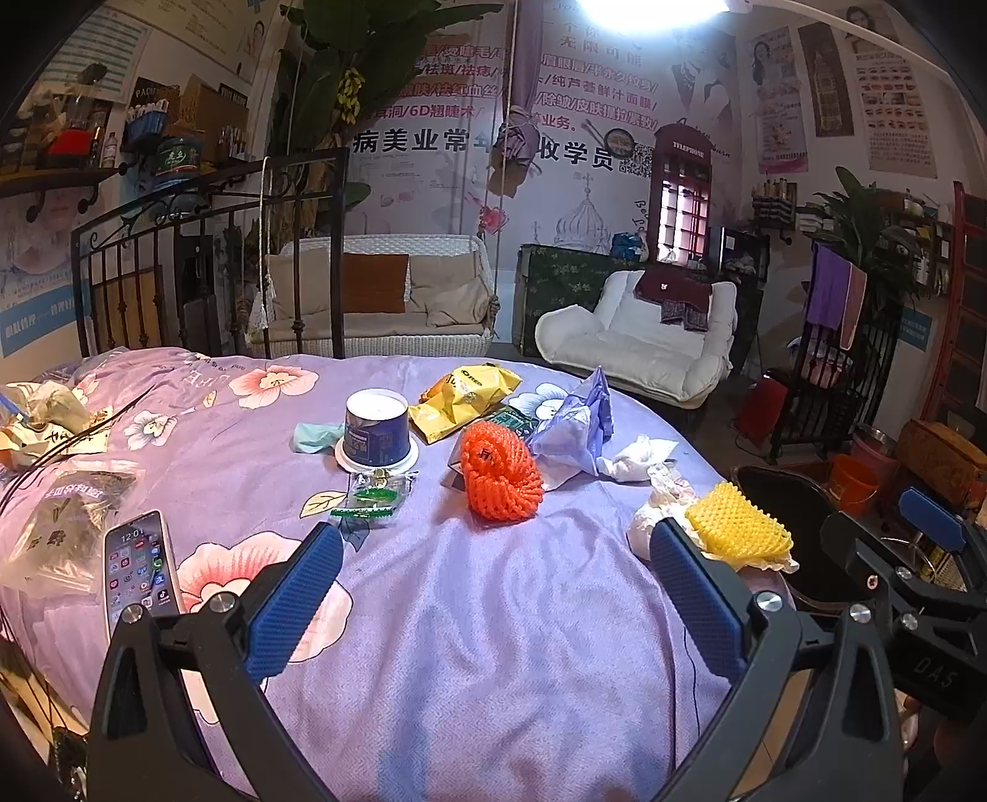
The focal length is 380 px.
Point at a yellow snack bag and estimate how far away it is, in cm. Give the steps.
Location: (464, 393)
Edge pixels: (417, 426), (503, 368)
Size in pixels = sqrt((503 - 417)^2 + (426 - 368)^2) = 104 px
Real size: about 13.2 cm
Distance from the camera = focal length * real size / size in pixels = 380 * 13.2 / 104 = 48.2 cm
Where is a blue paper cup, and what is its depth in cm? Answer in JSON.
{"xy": [375, 438], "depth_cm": 35.0}
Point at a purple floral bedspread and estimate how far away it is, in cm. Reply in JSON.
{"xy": [470, 658], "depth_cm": 18.2}
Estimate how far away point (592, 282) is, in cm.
222.5
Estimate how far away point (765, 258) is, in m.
2.25
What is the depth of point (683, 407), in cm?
120.6
